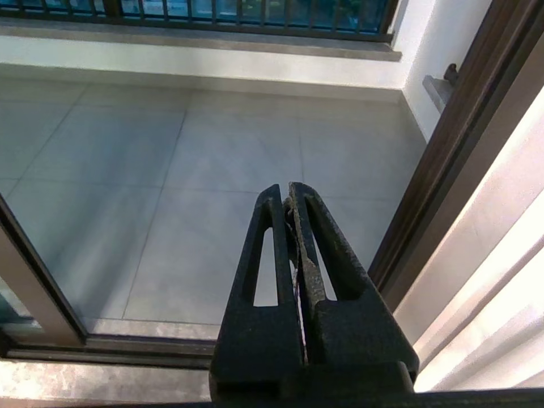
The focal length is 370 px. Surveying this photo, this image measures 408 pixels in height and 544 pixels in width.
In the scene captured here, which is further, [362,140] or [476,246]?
[362,140]

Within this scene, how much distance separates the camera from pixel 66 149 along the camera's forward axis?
5.204 feet

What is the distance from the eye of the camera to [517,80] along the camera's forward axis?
38.7 cm

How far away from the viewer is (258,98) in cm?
197.9

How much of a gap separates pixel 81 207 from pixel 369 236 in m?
1.11

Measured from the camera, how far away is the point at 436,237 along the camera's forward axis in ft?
1.83

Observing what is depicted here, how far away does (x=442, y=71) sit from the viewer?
1747mm

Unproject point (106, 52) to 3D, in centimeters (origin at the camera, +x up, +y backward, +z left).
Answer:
(80.9, -188.0, 88.5)

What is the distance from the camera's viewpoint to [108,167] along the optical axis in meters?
1.53

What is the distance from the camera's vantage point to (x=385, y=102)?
2050 millimetres

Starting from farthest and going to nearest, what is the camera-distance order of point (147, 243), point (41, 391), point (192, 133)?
point (192, 133)
point (147, 243)
point (41, 391)

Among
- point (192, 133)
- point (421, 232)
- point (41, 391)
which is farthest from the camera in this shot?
point (192, 133)

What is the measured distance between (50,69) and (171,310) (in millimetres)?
1640

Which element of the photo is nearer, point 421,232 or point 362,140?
point 421,232

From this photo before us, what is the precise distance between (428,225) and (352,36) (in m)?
1.78

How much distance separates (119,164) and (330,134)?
1.01 metres

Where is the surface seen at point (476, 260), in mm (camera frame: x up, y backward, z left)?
(-76, -496, -276)

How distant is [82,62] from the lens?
1912 millimetres

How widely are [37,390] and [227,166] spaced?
3.408ft

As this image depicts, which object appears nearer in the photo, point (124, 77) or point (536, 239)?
point (536, 239)

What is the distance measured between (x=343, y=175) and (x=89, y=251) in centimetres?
106.6

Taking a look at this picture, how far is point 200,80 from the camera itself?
6.569ft

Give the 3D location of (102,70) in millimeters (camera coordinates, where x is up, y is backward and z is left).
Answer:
(739, -1950, 940)
